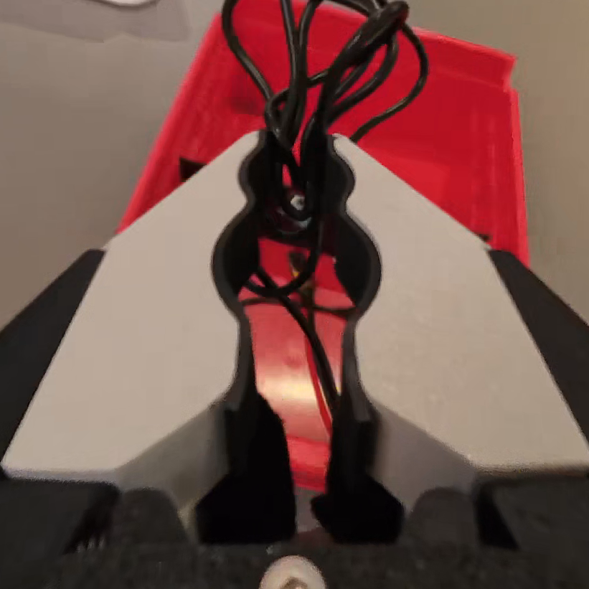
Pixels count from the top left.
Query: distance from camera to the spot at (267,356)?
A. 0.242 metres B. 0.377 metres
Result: B
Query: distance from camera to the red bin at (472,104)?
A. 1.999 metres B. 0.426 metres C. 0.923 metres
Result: B
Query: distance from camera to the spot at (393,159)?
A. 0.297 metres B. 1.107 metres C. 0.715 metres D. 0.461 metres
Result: D
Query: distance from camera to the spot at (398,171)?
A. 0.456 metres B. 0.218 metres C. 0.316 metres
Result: A
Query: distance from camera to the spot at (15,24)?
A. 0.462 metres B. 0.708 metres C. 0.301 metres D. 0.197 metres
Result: A
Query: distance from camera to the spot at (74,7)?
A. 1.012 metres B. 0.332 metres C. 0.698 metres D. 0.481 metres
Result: D
